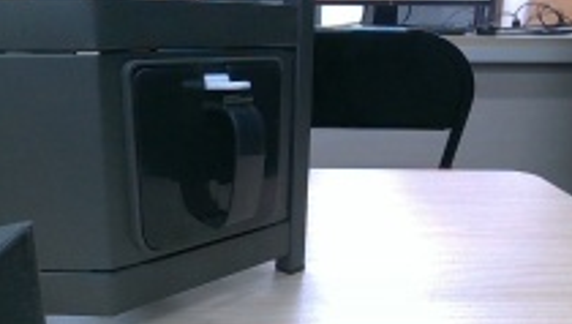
Estimate depth: the point at 69,47. Report lengths in inches. Round it. Return JSON.
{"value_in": 7}
Which one is more distant from the lens: the point at 93,205 or the point at 546,93? Return JSON.
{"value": "point at 546,93"}
Quick one: depth of the point at 448,216? Report lengths in inches. Round it. Return JSON.
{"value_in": 14}
Estimate the distance that separates the point at 69,47 and the point at 548,251. Report lengths in inches. Round it. Return JSON.
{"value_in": 10}
Need the farther of the point at 548,251 and the point at 72,197 from the camera. Return JSON.
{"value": "point at 548,251"}
Estimate the camera's range to the point at 268,14. Report lengths in inches. Round it. Return JSON.
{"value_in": 9}
Determine the distance from the point at 448,216 to the point at 93,205. Report lengths in inches. Round it. Return JSON.
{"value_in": 9}
Kindly provide the distance between the point at 546,93 and the point at 268,14. Report lengths in inches. Round it. Return JSON.
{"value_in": 58}
